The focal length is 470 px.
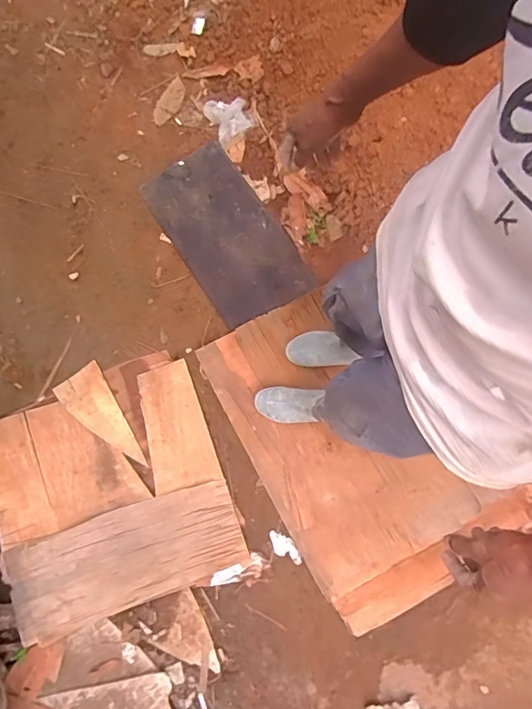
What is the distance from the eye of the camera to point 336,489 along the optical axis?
132.6cm

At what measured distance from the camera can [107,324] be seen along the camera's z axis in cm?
134.0

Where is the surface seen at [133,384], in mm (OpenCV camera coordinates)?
(-385, 82, 1315)

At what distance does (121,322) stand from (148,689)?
0.95 meters

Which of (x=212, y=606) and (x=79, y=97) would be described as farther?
(x=79, y=97)

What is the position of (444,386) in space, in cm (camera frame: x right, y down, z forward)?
(18.0, 3.0, 50.6)

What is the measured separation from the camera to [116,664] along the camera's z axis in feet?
3.95

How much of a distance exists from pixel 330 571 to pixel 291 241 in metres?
0.92

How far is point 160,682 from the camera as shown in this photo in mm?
1208

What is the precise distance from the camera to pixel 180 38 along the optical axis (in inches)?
56.37

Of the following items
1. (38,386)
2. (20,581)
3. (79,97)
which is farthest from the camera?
(79,97)

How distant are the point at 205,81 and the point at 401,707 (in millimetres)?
1809

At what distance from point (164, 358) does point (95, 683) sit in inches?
32.98

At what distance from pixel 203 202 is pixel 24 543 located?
1.07 metres

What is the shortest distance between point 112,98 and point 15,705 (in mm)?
1728

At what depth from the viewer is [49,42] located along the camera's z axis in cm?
141.9

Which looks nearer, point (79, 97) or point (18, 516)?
point (18, 516)

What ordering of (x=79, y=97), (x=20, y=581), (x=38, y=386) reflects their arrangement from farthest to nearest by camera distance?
(x=79, y=97) > (x=38, y=386) > (x=20, y=581)

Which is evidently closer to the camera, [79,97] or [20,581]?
[20,581]

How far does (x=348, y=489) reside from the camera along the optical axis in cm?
132.8

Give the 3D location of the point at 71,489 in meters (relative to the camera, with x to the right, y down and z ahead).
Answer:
(-0.536, 0.364, 1.252)

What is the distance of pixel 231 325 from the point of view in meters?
1.34

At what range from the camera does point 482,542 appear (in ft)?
1.80
